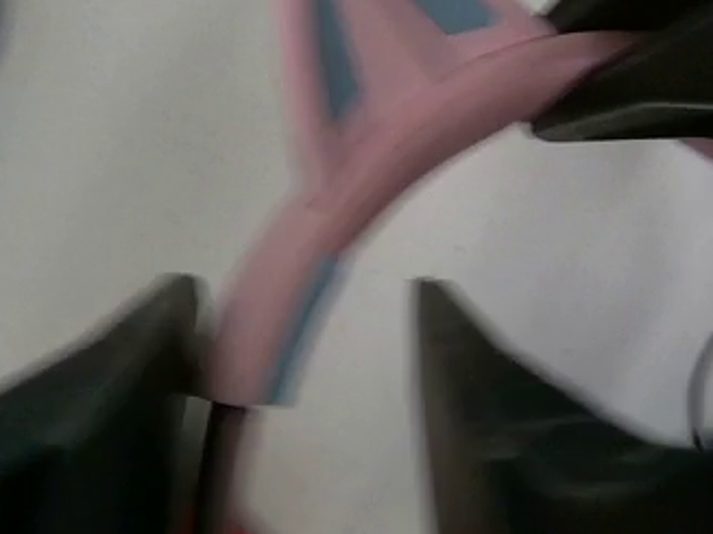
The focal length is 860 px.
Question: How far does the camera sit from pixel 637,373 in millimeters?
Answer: 385 mm.

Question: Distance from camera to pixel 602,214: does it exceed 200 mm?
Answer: Yes.

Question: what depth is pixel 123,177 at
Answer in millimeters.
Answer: 413 mm.

